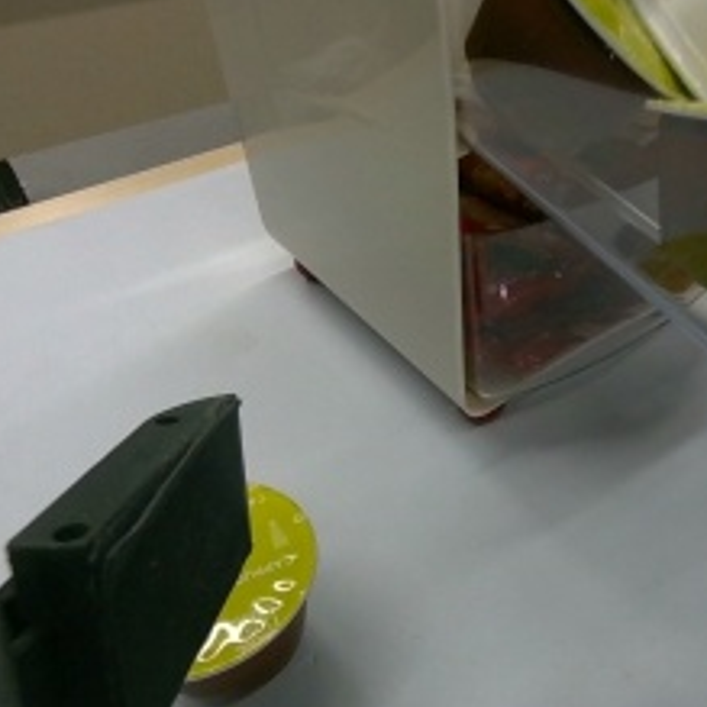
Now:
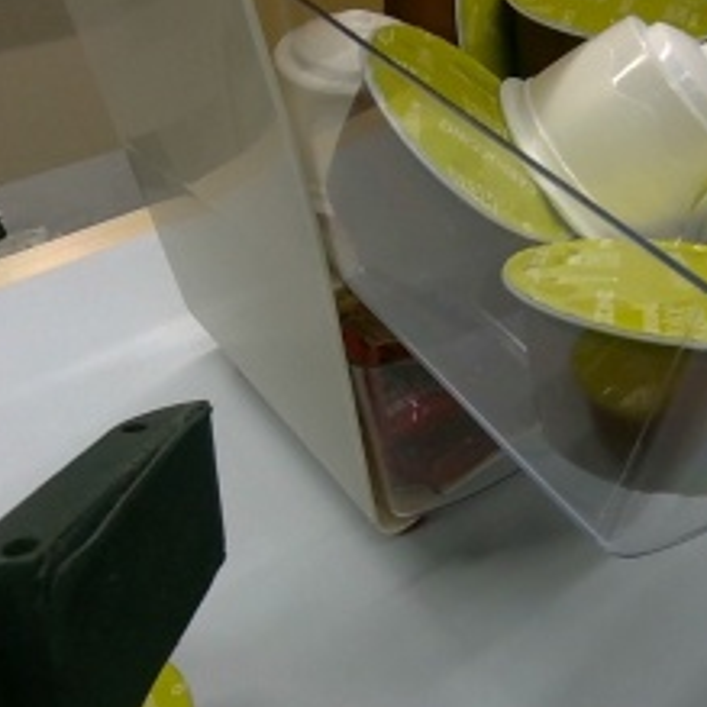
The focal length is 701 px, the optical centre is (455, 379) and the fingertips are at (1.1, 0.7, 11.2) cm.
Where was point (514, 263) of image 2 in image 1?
[657, 98]
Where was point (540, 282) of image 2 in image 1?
[685, 106]
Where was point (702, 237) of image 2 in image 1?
out of view
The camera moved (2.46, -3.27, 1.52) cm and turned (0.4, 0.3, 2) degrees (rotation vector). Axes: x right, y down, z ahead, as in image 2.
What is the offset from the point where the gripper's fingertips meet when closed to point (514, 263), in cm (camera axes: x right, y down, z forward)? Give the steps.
In image 1: (657, 98)
Lens distortion: small
Without the rotation = (657, 98) rotated by (-0.4, -0.3, -2) degrees = (643, 97)
Disparity in y = 97 - 263 = -166 px
Pixels from centre = 97 - 379 = -282 px
Depth = (focal length · move down - pixels from centre · move ahead) / disparity = (701 · (-3.27) - (-282) · 1.52) / (-166) = (-2292.27 - (-428.64)) / (-166) = -1863.63 / (-166) = 11.2 cm
Right of the camera = (x - centre x) · depth / focal length = (514 - 455) · 11.2 / 701 = 0.9 cm
Down from the camera = (y - centre y) · depth / focal length = (263 - 379) · 11.2 / 701 = -1.9 cm
From the fingertips = (right, down, depth) - fingertips = (0.9, -1.9, 11.2) - (1.1, 0.7, 11.2) = (-0.2, -2.6, 0.0) cm
Between the fingers? no
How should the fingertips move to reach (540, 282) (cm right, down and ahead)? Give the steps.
In image 1: (685, 106)
Lens distortion: small
Without the rotation = (685, 106) rotated by (-0.4, -0.3, -2) degrees = (671, 104)
Disparity in y = 104 - 282 = -178 px
Pixels from centre = 104 - 379 = -275 px
Depth = (focal length · move down - pixels from centre · move ahead) / disparity = (701 · (-3.27) - (-275) · 1.52) / (-178) = (-2292.27 - (-418)) / (-178) = -1874.27 / (-178) = 10.5 cm
Right of the camera = (x - centre x) · depth / focal length = (540 - 455) · 10.5 / 701 = 1.3 cm
Down from the camera = (y - centre y) · depth / focal length = (282 - 379) · 10.5 / 701 = -1.5 cm
From the fingertips = (right, down, depth) - fingertips = (1.3, -1.5, 10.5) - (1.1, 0.7, 11.2) = (0.2, -2.2, -0.7) cm
Between the fingers? no
